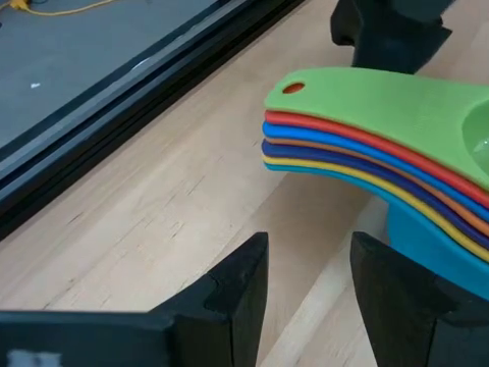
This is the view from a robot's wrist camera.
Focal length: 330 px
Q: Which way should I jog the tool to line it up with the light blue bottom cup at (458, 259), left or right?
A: right
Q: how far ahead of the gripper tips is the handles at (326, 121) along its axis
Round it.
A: approximately 3cm
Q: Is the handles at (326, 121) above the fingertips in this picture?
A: yes
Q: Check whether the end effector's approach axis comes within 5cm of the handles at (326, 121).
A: yes
